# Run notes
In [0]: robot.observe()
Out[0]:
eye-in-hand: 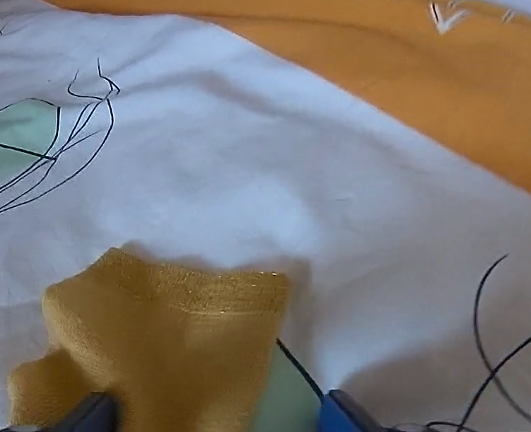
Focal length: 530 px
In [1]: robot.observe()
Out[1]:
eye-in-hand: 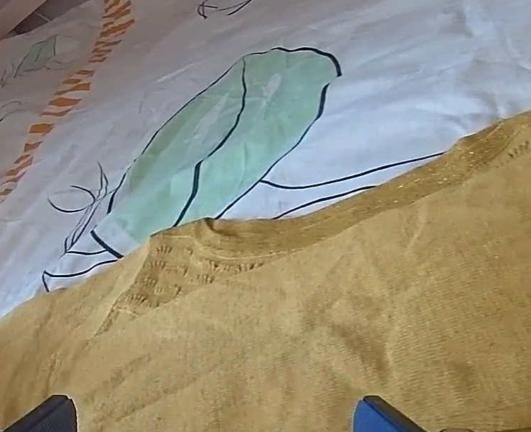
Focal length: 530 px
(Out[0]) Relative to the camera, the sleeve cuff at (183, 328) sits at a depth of 16 centimeters.
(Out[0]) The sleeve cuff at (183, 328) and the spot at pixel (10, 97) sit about 27 centimeters from each other.
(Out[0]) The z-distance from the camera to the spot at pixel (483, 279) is 15 centimeters.
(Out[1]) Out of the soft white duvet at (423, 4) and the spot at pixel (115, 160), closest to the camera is the soft white duvet at (423, 4).
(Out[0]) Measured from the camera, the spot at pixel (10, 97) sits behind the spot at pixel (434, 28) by 9 centimeters.
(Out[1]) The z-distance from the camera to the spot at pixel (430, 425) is 16 centimeters.
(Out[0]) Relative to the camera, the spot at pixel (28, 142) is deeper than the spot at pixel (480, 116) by 8 centimeters.
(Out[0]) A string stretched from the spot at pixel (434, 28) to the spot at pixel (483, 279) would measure 16 centimeters.
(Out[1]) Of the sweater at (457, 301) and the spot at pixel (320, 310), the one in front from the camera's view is the sweater at (457, 301).
